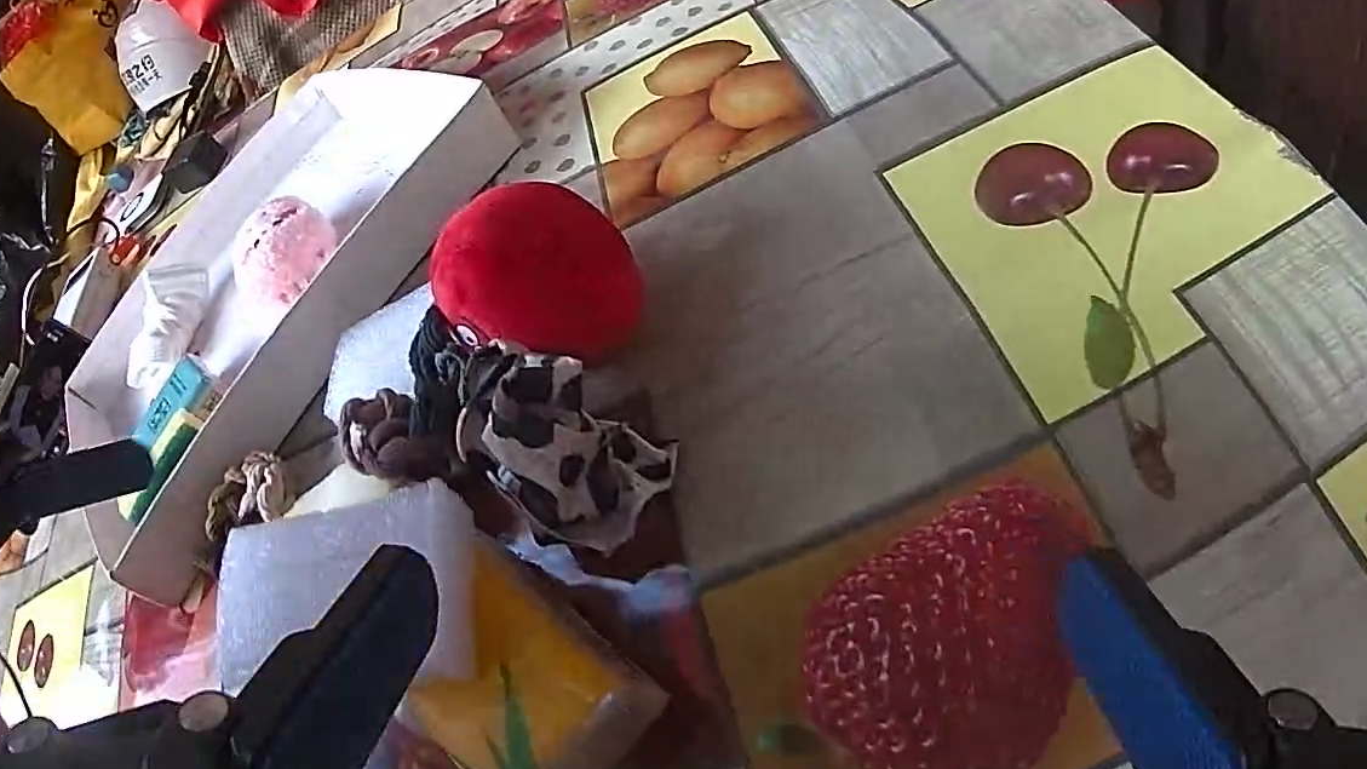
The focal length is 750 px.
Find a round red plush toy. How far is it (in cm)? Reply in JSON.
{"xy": [536, 273], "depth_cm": 21.7}
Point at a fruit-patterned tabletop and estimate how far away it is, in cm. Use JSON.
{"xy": [1000, 267], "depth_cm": 22.0}
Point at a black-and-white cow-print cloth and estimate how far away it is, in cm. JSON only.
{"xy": [576, 454], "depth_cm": 18.5}
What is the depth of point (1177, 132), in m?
0.220
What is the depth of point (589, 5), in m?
0.434
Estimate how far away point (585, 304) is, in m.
0.223
